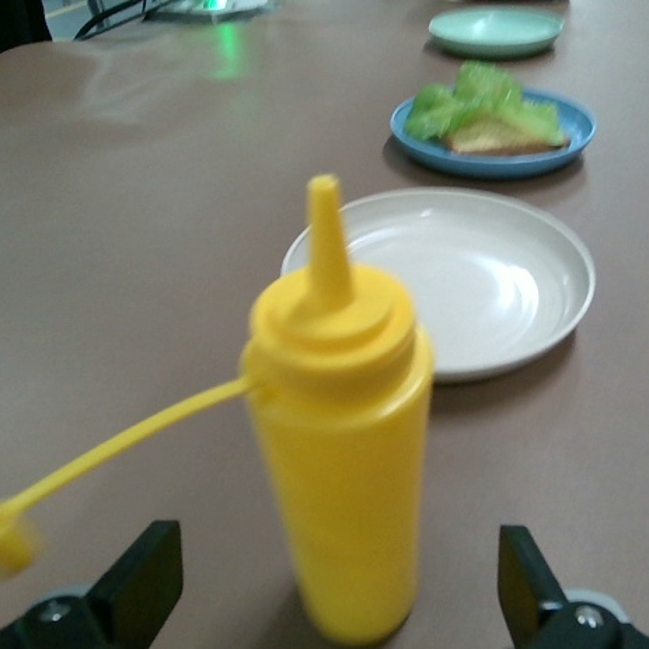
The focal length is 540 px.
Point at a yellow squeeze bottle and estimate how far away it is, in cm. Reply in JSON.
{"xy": [338, 356], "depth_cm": 11.4}
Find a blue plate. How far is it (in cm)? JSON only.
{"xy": [578, 122], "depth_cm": 53.0}
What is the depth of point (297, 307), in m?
0.12
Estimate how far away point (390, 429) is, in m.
0.12
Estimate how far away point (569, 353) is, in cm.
32.3
